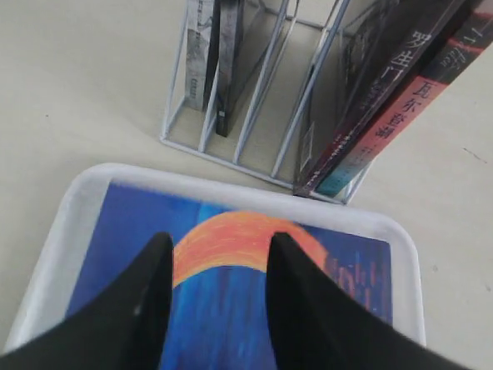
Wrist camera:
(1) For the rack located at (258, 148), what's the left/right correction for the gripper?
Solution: 3 centimeters right, approximately.
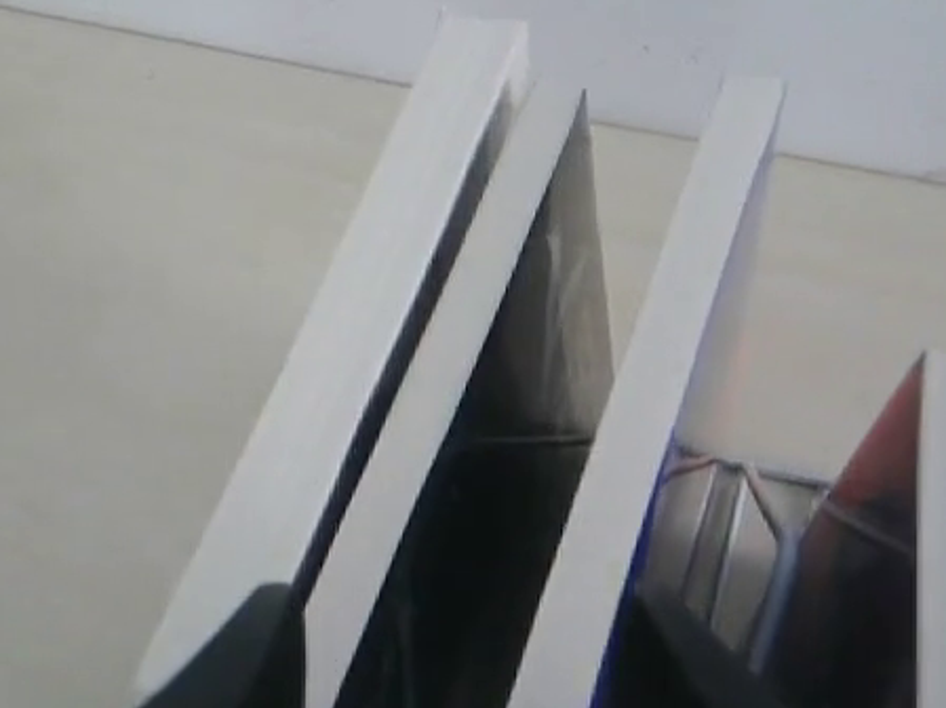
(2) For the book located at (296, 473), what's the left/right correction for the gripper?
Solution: 3 centimeters left, approximately.
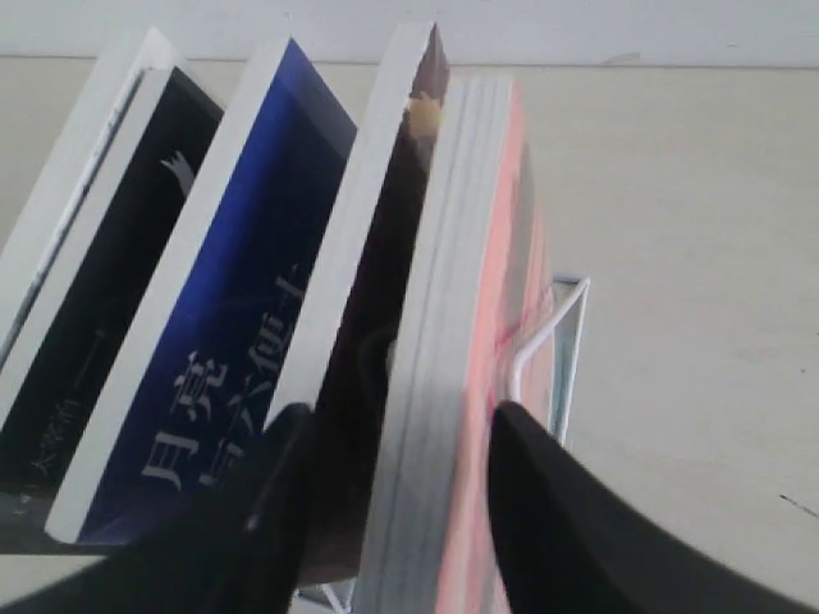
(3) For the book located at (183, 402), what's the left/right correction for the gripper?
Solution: 6 centimeters left, approximately.
